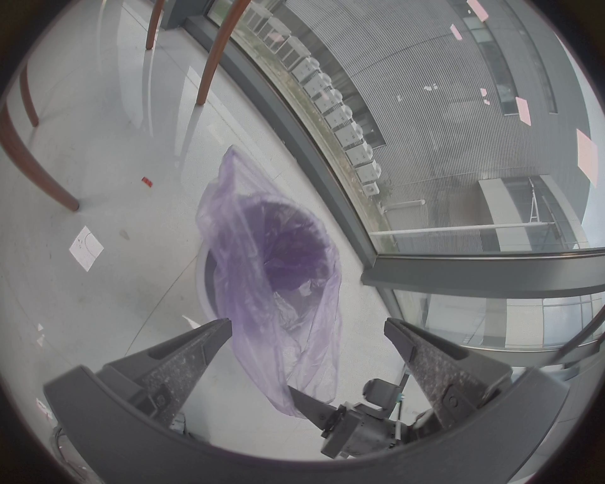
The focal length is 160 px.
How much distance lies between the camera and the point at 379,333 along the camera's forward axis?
103.3cm

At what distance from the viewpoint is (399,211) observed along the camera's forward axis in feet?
1.924

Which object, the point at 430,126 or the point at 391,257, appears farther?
the point at 391,257

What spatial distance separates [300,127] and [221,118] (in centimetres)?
27.1

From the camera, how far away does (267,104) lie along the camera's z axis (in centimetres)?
43.2

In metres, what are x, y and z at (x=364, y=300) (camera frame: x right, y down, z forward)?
(0.349, 0.328, 0.862)

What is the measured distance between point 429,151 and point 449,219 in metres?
0.271

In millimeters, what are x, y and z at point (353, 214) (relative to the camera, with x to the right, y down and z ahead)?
(226, -124, 705)

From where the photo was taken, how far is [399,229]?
2.130ft

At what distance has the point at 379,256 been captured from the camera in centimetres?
83.6

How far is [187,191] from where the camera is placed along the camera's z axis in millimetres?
338

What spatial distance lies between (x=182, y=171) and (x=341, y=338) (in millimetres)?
894

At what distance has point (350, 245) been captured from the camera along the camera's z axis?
2.540 ft

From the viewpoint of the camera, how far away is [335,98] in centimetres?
39.4

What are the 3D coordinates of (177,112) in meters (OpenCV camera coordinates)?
(-0.336, -0.349, 0.297)

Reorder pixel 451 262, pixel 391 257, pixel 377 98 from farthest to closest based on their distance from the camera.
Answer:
pixel 391 257
pixel 451 262
pixel 377 98

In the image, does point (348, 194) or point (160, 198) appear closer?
point (160, 198)

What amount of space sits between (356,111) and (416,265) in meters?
0.672

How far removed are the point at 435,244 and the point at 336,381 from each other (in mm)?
838

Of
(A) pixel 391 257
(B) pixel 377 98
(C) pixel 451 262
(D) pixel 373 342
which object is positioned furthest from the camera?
(D) pixel 373 342

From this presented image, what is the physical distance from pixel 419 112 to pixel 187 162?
0.621 meters

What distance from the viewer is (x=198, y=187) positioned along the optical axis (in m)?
0.357
